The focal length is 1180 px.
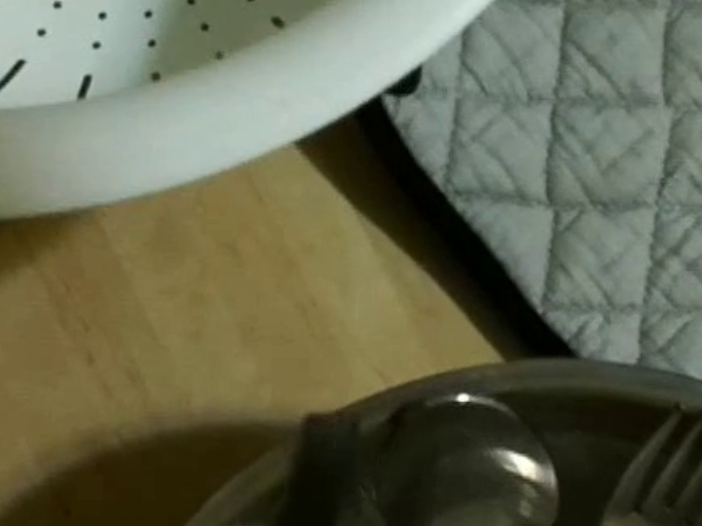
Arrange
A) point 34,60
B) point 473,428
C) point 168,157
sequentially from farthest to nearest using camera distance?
point 34,60
point 473,428
point 168,157

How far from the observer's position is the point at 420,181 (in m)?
0.35

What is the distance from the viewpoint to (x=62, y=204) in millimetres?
209

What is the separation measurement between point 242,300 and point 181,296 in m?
0.02

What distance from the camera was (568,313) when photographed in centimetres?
34.8

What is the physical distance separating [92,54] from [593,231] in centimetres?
15.5

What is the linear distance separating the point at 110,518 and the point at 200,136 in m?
0.18

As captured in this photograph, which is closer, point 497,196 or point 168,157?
point 168,157

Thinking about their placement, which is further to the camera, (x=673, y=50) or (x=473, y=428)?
(x=673, y=50)

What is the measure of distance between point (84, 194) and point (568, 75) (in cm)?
19.0

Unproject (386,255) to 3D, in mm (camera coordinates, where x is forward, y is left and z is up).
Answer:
(364, -11, 2)

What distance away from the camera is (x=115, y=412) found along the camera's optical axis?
0.36 metres

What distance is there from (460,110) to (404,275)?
53 millimetres

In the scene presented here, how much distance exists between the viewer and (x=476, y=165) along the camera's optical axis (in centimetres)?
34.8

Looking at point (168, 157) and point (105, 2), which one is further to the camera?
point (105, 2)

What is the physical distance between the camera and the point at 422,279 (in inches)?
14.28

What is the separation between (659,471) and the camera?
258 millimetres

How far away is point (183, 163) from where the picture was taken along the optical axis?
0.687ft

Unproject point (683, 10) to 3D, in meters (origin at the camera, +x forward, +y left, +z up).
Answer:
(0.360, -0.102, 0.077)

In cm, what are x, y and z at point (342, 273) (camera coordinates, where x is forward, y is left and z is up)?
(36.3, 0.2, -0.3)

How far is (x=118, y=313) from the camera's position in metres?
0.36

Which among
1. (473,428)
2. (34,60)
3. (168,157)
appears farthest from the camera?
(34,60)

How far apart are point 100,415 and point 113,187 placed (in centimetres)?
16.3
